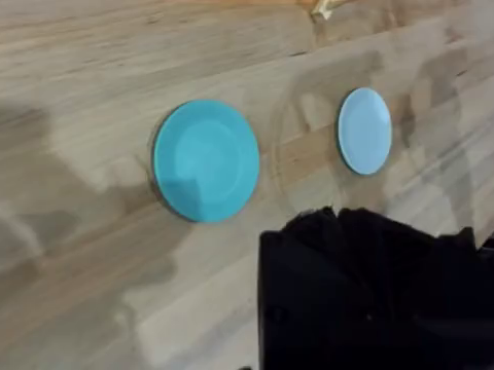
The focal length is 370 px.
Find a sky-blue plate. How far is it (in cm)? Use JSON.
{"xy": [364, 131], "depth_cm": 50.2}
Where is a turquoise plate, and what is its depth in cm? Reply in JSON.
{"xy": [206, 159], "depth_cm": 35.6}
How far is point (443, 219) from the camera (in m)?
0.653
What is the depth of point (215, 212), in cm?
36.1
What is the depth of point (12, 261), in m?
0.266
